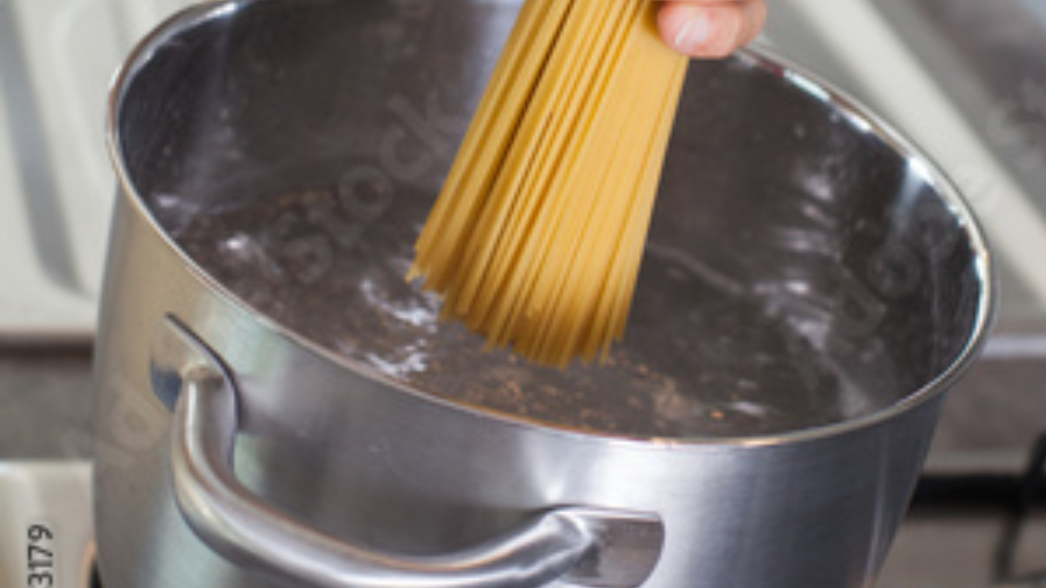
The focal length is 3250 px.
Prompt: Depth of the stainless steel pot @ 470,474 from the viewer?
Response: Close to 28.9 inches.

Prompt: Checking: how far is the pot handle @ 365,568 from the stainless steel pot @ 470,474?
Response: Looks like 1.4 inches.

